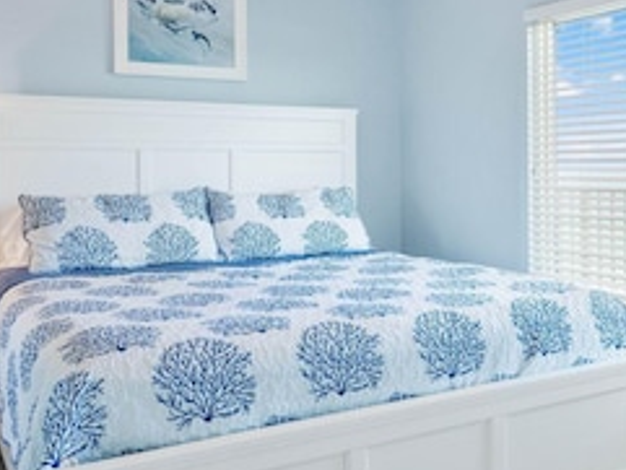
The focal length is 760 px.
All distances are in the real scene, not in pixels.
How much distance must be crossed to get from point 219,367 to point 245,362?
0.07m

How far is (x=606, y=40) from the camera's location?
3337mm

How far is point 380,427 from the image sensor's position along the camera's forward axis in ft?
6.89

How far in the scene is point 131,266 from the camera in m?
3.27

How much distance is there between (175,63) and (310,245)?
126 cm

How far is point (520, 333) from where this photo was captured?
7.75 ft

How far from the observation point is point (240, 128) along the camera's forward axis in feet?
13.4

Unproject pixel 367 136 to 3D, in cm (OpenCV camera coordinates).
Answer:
(34, -62, 464)

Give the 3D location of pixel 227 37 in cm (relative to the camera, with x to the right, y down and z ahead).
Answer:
(-46, -110, 413)

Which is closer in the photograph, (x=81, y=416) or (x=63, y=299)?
(x=81, y=416)

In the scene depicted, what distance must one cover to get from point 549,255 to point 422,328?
1751 mm

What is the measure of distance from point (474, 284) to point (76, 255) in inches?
63.7

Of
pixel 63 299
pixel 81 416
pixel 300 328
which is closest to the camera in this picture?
pixel 81 416

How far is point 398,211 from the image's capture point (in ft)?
15.7

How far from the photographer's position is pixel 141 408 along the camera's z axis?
1.82 meters

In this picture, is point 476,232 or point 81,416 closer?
point 81,416

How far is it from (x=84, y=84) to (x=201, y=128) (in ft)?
2.02

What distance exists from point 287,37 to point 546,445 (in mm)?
2768

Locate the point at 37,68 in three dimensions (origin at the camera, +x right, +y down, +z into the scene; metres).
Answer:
(-1.33, -0.82, 3.70)

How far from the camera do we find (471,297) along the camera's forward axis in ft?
8.18

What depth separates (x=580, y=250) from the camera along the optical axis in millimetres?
3582

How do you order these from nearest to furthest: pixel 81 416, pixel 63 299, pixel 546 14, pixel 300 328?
pixel 81 416 → pixel 300 328 → pixel 63 299 → pixel 546 14

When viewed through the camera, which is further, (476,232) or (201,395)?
(476,232)
